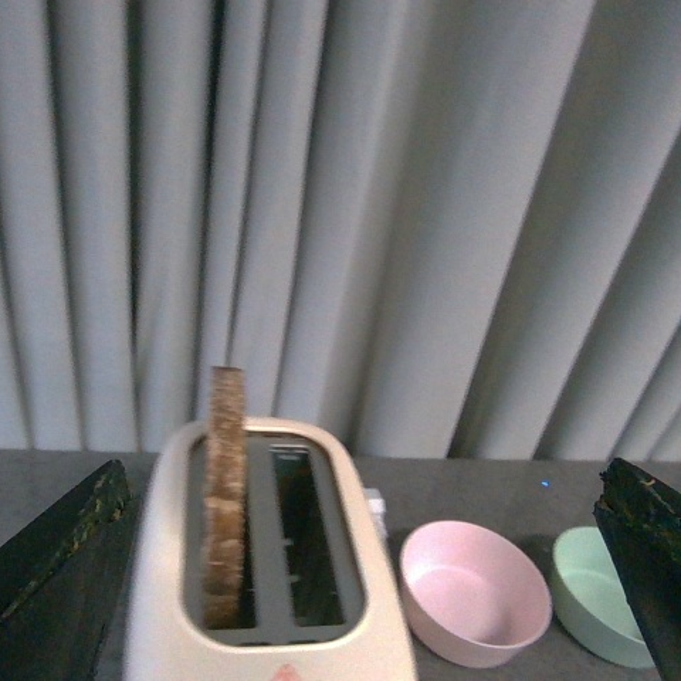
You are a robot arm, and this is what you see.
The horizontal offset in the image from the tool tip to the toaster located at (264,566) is three centimetres left.
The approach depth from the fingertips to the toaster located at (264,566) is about twelve centimetres.
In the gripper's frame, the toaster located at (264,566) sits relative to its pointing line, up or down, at seventeen centimetres down.
